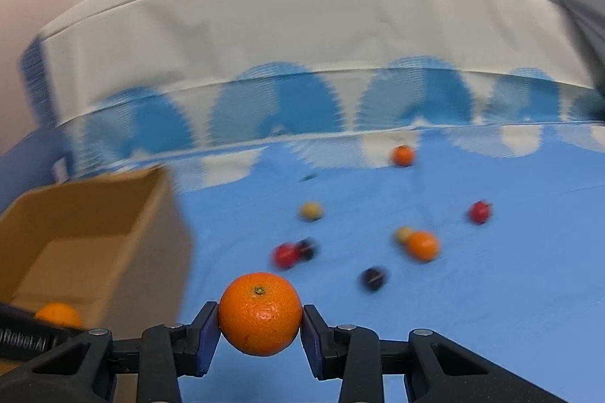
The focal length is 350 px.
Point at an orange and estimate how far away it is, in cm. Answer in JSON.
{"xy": [260, 310], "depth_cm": 12.6}
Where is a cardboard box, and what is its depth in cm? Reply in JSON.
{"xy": [105, 245], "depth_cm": 47.9}
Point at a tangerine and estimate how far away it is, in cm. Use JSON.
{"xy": [59, 314], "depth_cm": 18.2}
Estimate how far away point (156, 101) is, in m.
0.64
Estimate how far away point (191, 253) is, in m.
0.46
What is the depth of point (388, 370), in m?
0.09
